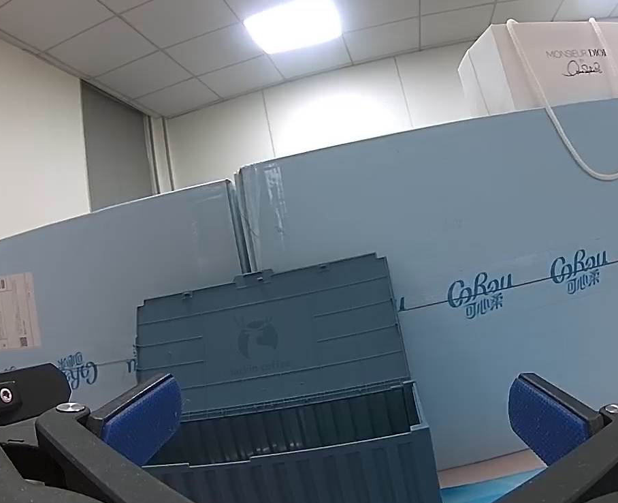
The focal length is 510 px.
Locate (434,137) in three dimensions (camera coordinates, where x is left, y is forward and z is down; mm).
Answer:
(-97, 383, -90)

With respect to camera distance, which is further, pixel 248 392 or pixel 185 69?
pixel 185 69

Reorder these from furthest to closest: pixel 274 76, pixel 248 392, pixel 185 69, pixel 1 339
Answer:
pixel 274 76 → pixel 185 69 → pixel 1 339 → pixel 248 392

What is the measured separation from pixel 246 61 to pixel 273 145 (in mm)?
779

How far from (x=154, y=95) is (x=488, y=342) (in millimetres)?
3997

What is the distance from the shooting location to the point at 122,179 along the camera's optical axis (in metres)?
3.652

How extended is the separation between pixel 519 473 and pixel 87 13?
3022 mm

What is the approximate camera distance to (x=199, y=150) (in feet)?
14.029

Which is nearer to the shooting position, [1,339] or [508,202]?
[508,202]

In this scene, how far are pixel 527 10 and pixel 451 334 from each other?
3.898m

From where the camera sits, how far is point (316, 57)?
3793 millimetres

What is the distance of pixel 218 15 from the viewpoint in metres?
2.915

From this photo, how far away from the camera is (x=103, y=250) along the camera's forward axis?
1.419ft

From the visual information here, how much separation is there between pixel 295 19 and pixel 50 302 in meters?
3.150

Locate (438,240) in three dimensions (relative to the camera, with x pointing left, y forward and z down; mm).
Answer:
(-98, 377, -9)

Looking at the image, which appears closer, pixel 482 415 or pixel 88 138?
pixel 482 415

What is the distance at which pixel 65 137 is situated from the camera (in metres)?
3.015

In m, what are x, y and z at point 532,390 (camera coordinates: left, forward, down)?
(-0.053, 0.110, 0.033)

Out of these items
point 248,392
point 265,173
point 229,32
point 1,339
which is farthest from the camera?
point 229,32

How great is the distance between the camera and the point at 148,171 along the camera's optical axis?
4.111 m

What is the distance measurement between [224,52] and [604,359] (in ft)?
11.547

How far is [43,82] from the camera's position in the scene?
281.2 centimetres

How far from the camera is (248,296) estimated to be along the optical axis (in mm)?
378
